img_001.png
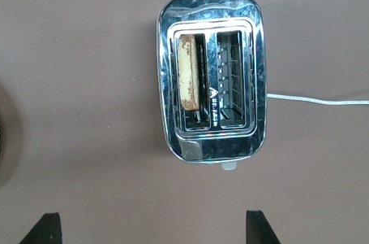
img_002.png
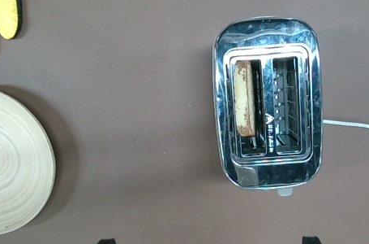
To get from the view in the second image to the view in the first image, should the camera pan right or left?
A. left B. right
B. right
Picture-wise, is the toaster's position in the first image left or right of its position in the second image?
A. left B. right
A. left
